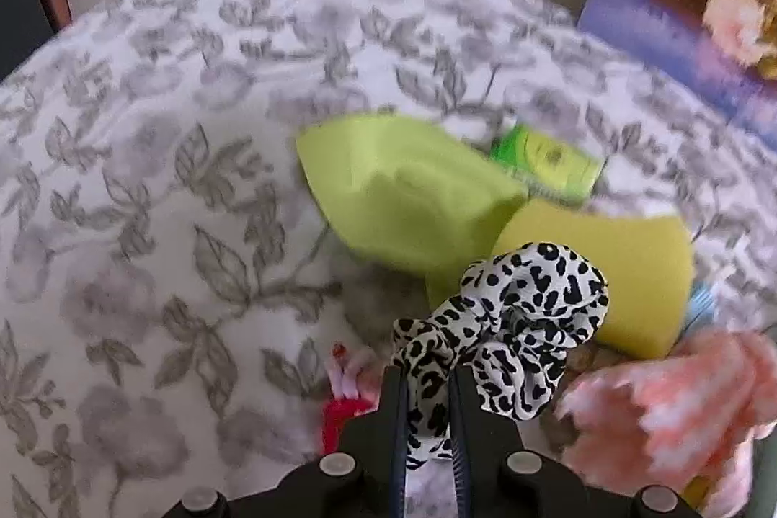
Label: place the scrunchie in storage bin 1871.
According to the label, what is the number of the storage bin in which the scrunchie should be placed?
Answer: The scrunchie should be placed in storage bin 1871.
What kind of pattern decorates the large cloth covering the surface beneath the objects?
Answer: It is decorated with a pattern of flowers and leaves.
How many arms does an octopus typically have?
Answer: An octopus typically has eight arms.
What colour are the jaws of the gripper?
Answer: Black
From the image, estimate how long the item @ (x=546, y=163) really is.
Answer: Estimated 0.065m.
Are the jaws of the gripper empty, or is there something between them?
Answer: The jaws have part of a fabric scrunchie between them.
